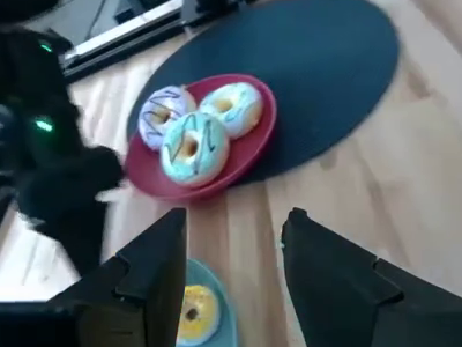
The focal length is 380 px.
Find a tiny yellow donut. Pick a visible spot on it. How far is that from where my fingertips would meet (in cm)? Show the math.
Where the fingertips would meet: pixel (240, 229), depth ≈ 11.0 cm
Tiny yellow donut: pixel (196, 327), depth ≈ 29.7 cm
Ahead = object depth − fingertip depth = 29.7 − 11.0 = 18.7 cm
Right of the fingertips ≈ -1.7 cm
Down from the fingertips ≈ 11.1 cm
Straight-line distance = √(ahead² + right² + down²) = √(18.7² + (-1.7)² + 11.1²) = 21.8 cm
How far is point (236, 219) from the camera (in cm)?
37.6
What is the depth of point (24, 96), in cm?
26.5
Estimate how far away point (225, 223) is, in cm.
37.7
